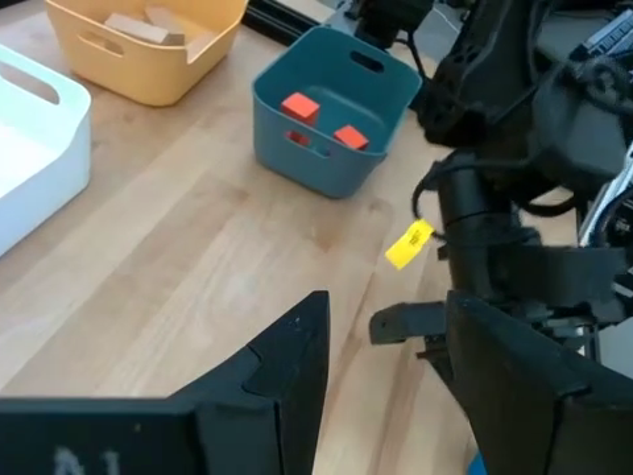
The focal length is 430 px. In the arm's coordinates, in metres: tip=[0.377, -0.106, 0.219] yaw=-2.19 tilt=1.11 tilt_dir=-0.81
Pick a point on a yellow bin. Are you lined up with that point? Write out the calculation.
Yellow bin: pixel (149, 71)
Going straight down, the gripper lands: below the image
Error right in the image ≈ -0.150 m
Error up in the image ≈ 0.333 m
Image right, in the arm's axes = (cos(yaw), sin(yaw)) = (cos(-2.19), sin(-2.19)) = (-0.580, -0.814)
Image up, in the arm's axes = (-sin(yaw), cos(yaw)) = (0.814, -0.580)
Move = error right × image right + error up × image up = -0.150 × (-0.580, -0.814) + 0.333 × (0.814, -0.580) = (0.358, -0.071) m
New position = tip + move = (0.377, -0.106) + (0.358, -0.071) = (0.735, -0.177) m
Length of the move = √(0.358² + (-0.071)²) = 0.365 m
Lined up (within 0.02 m)? 0.365 ≥ 0.02, so no
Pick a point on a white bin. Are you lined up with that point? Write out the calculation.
White bin: pixel (5, 139)
Going straight down, the gripper lands: below the image
Error right in the image ≈ -0.240 m
Error up in the image ≈ 0.246 m
Image right, in the arm's axes = (cos(yaw), sin(yaw)) = (cos(-2.19), sin(-2.19)) = (-0.580, -0.814)
Image up, in the arm's axes = (-sin(yaw), cos(yaw)) = (0.814, -0.580)
Move = error right × image right + error up × image up = -0.240 × (-0.580, -0.814) + 0.246 × (0.814, -0.580) = (0.339, 0.053) m
New position = tip + move = (0.377, -0.106) + (0.339, 0.053) = (0.716, -0.053) m
Length of the move = √(0.339² + 0.053²) = 0.343 m
Lined up (within 0.02 m)? 0.343 ≥ 0.02, so no
